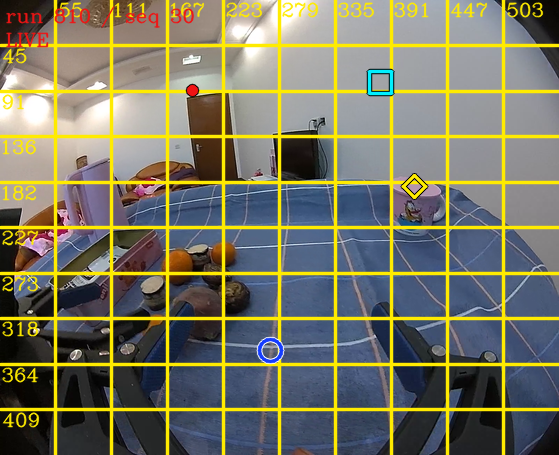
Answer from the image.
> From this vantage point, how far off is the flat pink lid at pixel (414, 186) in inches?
12.5
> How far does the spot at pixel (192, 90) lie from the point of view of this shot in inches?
129.4
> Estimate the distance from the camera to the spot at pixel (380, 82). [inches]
36.0
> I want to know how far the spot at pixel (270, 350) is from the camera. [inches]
6.7
